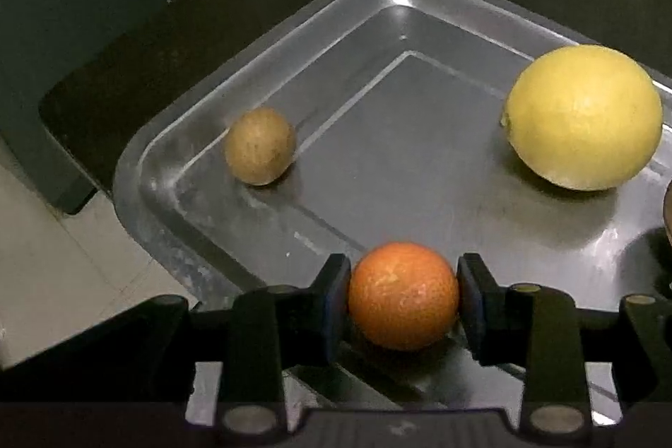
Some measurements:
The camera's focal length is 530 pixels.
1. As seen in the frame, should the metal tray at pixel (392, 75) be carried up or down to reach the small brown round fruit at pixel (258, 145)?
down
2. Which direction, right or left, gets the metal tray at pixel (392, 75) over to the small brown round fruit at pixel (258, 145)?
left
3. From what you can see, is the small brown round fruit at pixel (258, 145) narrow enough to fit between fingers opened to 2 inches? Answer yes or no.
yes
